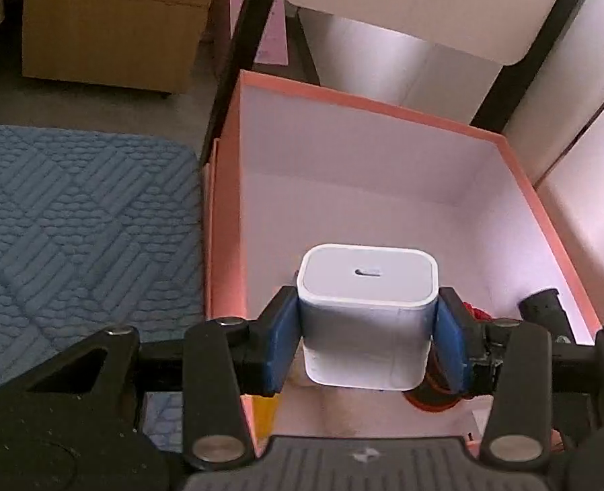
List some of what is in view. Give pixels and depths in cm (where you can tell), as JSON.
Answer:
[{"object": "blue textured cover", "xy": [7, 224], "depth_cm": 39.4}, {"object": "orange box", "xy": [226, 230]}, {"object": "white charger cube", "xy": [366, 318], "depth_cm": 14.0}]

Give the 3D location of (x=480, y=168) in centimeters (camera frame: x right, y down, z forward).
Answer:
(20.7, -8.8, 55.7)

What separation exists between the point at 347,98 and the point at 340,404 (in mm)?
286

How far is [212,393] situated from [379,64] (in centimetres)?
99.1

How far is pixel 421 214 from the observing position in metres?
0.576

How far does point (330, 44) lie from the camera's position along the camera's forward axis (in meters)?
1.215

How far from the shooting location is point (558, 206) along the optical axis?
0.521 metres

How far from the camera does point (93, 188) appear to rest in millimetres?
448

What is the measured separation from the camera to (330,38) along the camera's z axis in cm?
121.6

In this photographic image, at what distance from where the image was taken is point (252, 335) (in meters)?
0.115

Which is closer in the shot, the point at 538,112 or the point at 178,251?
the point at 178,251

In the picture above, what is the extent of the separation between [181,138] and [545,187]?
0.820m

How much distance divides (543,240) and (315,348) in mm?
384

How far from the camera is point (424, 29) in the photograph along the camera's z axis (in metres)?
0.468

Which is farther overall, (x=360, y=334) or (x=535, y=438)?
(x=360, y=334)

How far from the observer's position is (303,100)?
1.524 ft

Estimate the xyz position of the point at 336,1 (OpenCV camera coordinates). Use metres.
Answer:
(0.028, -0.226, 0.430)

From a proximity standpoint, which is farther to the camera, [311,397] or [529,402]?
[311,397]
